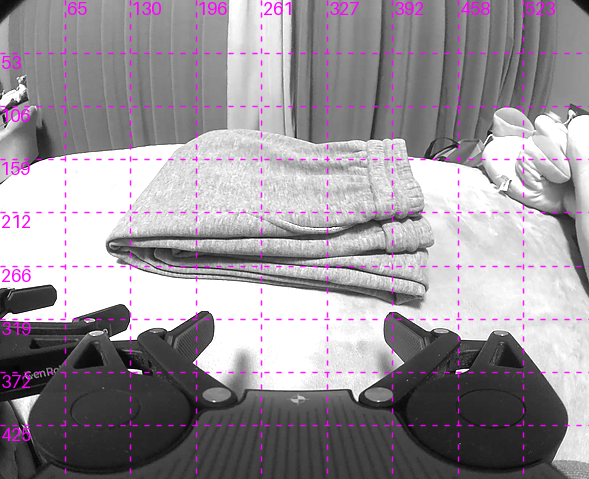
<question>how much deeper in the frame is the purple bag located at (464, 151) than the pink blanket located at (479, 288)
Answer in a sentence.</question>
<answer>Depth-wise, the purple bag located at (464, 151) exceeds the pink blanket located at (479, 288) by 65.5 centimeters.</answer>
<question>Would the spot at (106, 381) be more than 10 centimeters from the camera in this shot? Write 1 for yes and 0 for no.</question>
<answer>0</answer>
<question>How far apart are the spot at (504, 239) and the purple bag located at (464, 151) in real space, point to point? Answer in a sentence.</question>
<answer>The vector from the spot at (504, 239) to the purple bag located at (464, 151) has a length of 78.5 centimeters.</answer>
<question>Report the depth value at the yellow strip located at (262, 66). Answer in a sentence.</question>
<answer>The scene depth at the yellow strip located at (262, 66) is 96.9 centimeters.</answer>
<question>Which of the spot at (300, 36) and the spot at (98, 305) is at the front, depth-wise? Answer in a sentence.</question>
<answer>From the camera's viewpoint, the closer of the spot at (300, 36) and the spot at (98, 305) is the spot at (98, 305).</answer>
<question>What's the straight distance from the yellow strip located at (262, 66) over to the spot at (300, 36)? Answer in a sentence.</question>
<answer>Taking depth into account, the yellow strip located at (262, 66) and the spot at (300, 36) are 21.7 centimeters apart.</answer>
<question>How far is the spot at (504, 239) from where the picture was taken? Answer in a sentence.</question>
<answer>Relative to the camera, the spot at (504, 239) sits at a depth of 33.3 centimeters.</answer>
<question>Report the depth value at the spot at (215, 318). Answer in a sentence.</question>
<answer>Relative to the camera, the spot at (215, 318) sits at a depth of 23.0 centimeters.</answer>
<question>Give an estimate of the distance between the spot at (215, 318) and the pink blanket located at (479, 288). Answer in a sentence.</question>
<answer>The spot at (215, 318) and the pink blanket located at (479, 288) are 27.8 centimeters apart.</answer>
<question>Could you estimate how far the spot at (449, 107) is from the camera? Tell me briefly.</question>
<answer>The spot at (449, 107) is at a depth of 107.8 centimeters.</answer>
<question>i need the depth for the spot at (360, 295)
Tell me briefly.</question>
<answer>The spot at (360, 295) sits 25.7 centimeters from the camera.</answer>
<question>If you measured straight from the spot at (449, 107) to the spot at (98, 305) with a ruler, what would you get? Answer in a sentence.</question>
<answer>The spot at (98, 305) lies at a distance from the spot at (449, 107) of about 149.6 centimeters.</answer>
